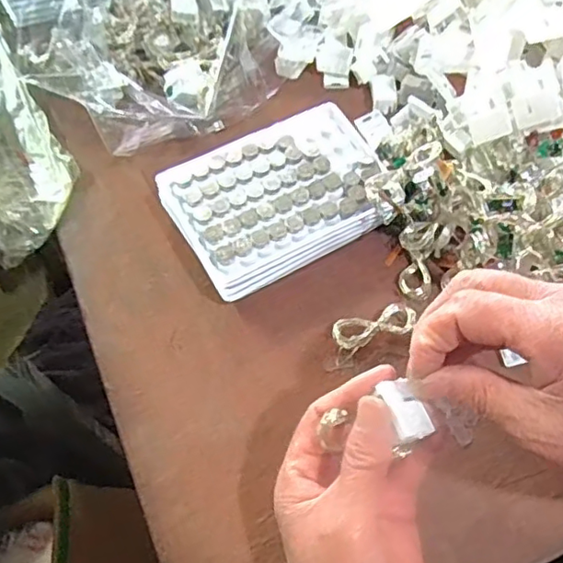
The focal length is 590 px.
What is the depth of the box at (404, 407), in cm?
25.6
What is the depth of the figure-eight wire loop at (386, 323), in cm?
35.1
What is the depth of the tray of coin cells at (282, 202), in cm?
38.1
